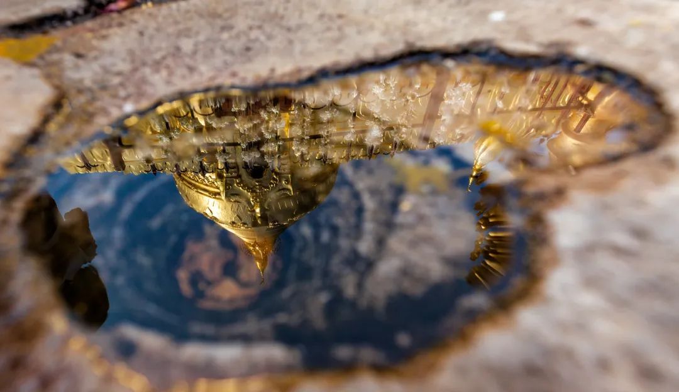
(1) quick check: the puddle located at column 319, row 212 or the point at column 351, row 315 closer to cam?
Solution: the point at column 351, row 315
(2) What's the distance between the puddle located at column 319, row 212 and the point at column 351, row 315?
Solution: about 0.066 meters
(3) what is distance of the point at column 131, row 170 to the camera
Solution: about 0.300 meters
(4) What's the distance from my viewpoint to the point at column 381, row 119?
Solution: about 0.332 meters
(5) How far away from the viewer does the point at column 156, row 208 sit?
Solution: about 0.277 meters
